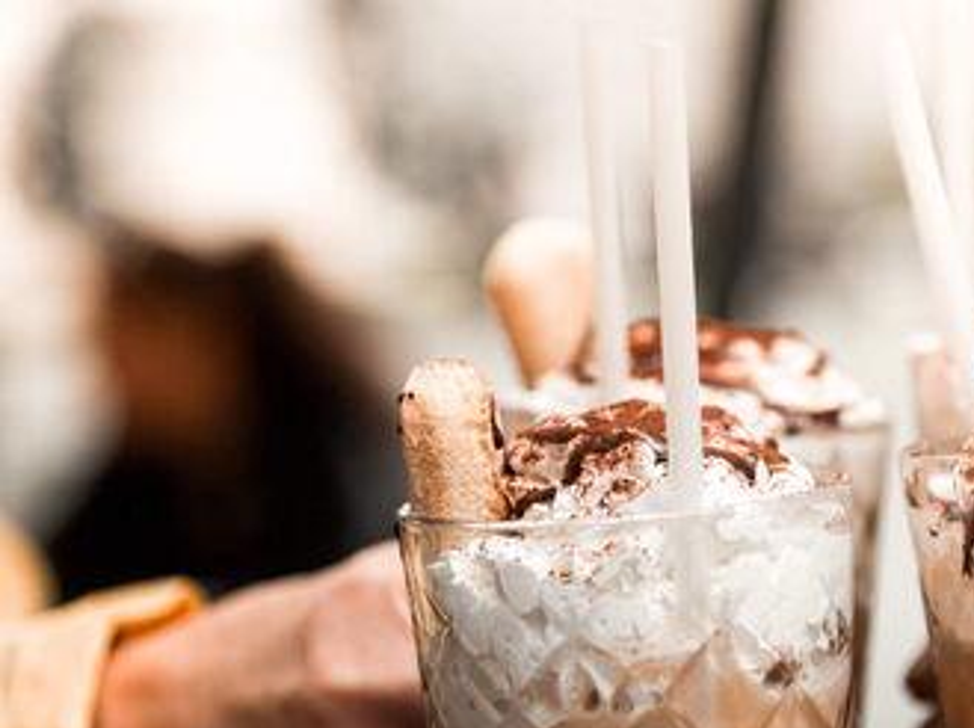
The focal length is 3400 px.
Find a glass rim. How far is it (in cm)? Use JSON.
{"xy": [629, 519], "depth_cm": 61.2}
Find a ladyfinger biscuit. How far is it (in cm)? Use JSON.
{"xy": [543, 291], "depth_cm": 80.4}
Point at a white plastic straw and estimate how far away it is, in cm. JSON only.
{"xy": [676, 273], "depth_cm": 61.4}
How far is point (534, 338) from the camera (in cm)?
81.0
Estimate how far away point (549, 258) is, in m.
0.800
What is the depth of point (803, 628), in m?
0.629
